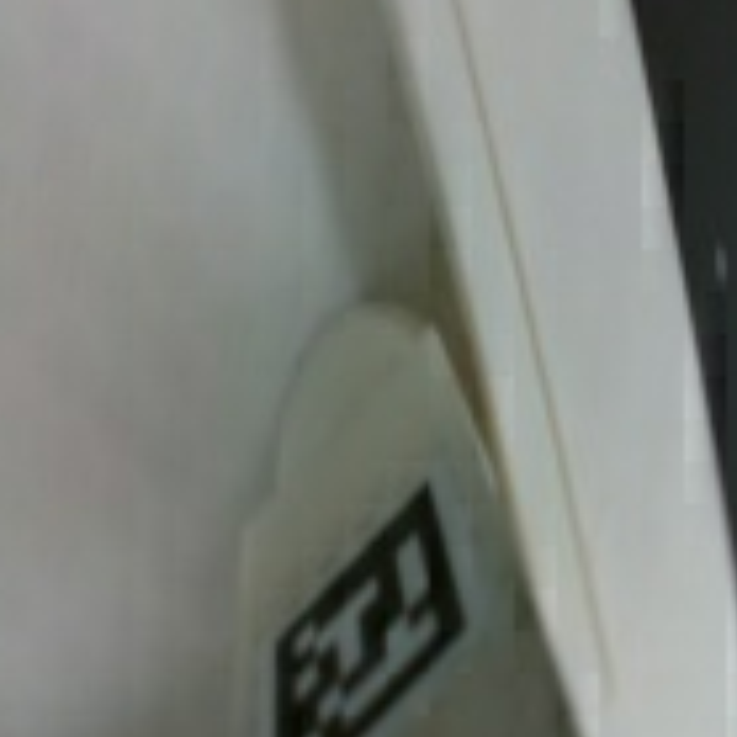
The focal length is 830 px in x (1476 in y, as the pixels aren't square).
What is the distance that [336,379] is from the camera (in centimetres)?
13.0

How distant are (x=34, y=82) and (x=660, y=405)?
0.096 m

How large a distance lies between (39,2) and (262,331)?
42mm

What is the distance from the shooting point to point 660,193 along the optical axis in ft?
0.374

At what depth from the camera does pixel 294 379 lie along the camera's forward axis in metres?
0.139

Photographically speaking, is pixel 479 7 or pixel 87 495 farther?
pixel 87 495

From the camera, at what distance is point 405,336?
0.428 ft

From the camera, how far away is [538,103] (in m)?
0.110

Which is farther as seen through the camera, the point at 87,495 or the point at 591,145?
the point at 87,495

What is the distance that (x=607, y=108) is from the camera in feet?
0.365

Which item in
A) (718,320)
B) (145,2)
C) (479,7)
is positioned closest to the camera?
(479,7)

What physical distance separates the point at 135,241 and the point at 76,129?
0.041 ft

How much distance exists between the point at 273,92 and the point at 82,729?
69mm

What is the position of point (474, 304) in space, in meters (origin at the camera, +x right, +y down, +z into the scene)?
(0.014, -0.005, 0.114)

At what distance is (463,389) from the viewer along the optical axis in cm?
12.4

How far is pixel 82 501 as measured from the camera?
0.454 feet

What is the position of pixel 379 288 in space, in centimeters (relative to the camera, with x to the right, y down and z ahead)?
(0.2, -0.7, 13.8)

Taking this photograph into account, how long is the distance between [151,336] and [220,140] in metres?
0.021

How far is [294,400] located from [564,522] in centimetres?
4.6

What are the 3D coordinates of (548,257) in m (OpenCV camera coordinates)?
(0.025, -0.009, 0.113)

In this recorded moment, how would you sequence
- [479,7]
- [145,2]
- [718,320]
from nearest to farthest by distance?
[479,7], [145,2], [718,320]

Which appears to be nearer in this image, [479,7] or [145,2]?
[479,7]

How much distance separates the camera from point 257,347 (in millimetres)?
138
